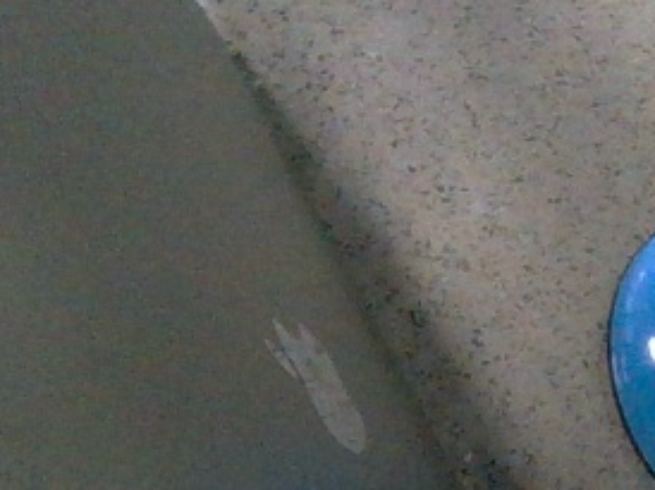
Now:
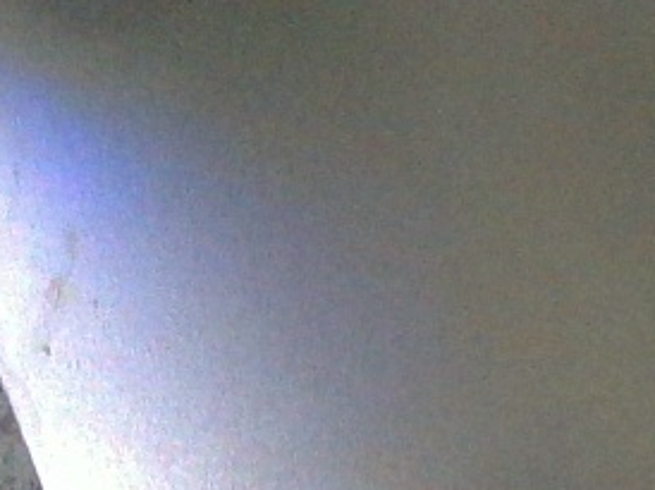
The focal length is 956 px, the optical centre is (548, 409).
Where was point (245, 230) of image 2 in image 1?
out of view
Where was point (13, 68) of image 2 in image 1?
out of view
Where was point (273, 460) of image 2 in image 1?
out of view
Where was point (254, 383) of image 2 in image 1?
out of view
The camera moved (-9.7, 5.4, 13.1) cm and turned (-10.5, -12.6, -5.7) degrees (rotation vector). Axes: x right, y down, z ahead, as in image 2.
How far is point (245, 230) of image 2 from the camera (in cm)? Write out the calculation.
Same point in image 1: out of view, so can't triangulate
Estimated depth ≈ 9.7 cm
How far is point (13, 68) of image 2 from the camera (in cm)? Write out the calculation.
Same point in image 1: out of view, so can't triangulate
Estimated depth ≈ 9.4 cm
